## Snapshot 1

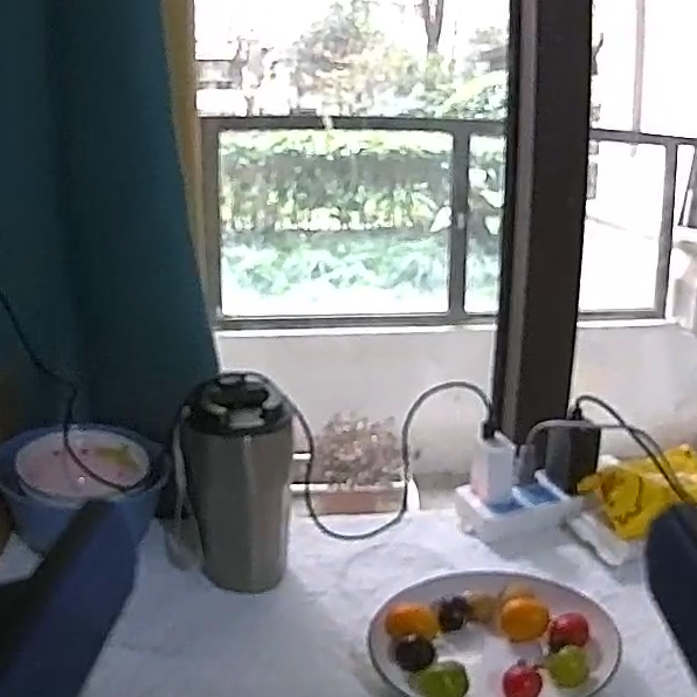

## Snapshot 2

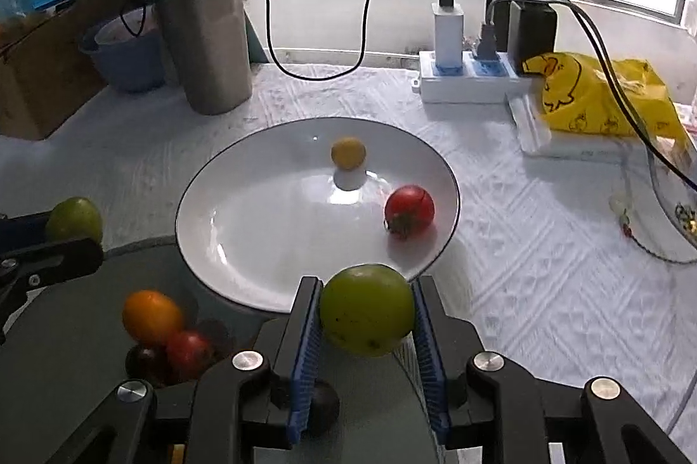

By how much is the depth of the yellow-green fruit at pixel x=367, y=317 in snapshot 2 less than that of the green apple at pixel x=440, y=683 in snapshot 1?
31.2 cm.

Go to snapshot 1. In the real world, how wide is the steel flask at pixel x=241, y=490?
~8.7 cm.

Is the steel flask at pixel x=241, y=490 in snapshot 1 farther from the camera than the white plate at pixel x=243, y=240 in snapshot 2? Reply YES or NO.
YES.

